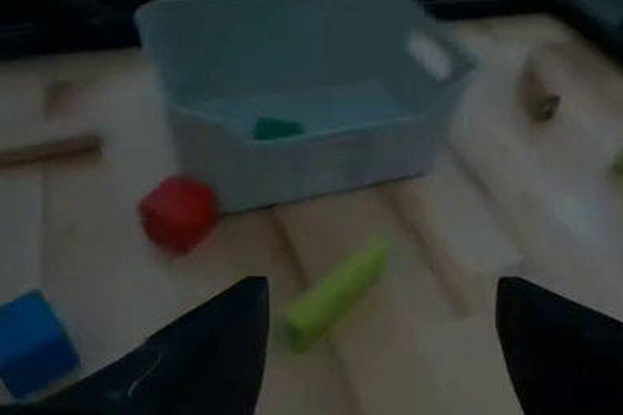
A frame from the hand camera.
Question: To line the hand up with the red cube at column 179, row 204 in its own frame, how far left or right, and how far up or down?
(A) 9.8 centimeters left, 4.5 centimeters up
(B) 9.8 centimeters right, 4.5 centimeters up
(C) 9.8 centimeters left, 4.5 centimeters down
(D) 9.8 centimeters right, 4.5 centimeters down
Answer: C

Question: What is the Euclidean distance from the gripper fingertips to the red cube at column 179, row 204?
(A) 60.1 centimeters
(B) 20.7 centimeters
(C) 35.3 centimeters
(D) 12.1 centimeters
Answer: B

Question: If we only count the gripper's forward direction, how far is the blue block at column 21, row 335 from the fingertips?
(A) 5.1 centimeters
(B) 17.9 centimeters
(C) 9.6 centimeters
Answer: C

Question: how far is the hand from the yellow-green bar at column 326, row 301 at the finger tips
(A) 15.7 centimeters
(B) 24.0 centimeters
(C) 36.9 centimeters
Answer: A

